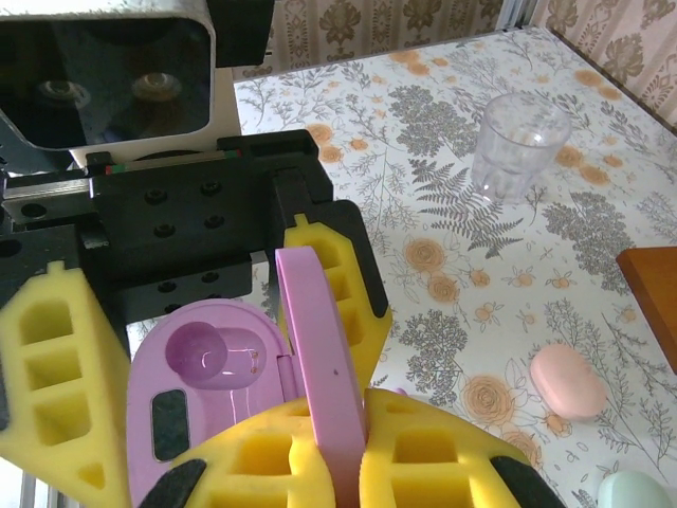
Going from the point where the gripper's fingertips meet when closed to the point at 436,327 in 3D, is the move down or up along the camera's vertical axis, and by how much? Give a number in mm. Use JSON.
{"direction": "down", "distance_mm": 31}

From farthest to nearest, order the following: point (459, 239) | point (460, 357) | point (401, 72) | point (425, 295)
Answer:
point (401, 72) > point (459, 239) > point (425, 295) > point (460, 357)

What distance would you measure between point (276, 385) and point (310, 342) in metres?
0.03

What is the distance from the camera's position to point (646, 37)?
21.30 inches

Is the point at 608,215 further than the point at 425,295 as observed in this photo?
Yes

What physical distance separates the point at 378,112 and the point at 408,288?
0.876 ft

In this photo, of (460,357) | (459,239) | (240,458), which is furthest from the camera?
(459,239)

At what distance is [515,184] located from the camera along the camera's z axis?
1.385ft

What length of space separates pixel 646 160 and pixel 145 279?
1.888 feet

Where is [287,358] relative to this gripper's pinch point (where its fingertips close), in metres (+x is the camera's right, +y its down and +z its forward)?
(-0.014, -0.010, 0.007)

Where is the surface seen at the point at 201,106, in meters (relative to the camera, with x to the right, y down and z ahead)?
(-0.031, -0.032, 0.091)

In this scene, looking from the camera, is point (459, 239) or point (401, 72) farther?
point (401, 72)

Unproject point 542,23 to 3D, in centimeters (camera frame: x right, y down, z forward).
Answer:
(34.3, -39.3, 69.8)

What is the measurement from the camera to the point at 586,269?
407mm

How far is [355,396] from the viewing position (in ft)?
0.22

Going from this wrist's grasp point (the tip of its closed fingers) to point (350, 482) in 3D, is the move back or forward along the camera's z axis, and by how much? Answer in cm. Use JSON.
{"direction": "back", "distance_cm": 2.9}

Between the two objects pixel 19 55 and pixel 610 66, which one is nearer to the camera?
pixel 19 55

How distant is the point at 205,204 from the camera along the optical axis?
0.13 metres

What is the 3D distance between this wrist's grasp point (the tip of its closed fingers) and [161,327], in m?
0.05

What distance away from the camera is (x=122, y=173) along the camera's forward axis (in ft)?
0.39

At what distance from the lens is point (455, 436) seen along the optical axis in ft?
0.23

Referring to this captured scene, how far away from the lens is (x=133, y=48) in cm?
7.2

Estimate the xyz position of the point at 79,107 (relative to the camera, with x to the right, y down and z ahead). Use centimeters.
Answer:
(-5.2, -2.9, 8.1)

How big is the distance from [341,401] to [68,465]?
0.07 meters

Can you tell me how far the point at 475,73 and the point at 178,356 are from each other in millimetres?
619

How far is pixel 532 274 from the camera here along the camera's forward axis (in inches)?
15.87

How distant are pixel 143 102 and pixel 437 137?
1.564 ft
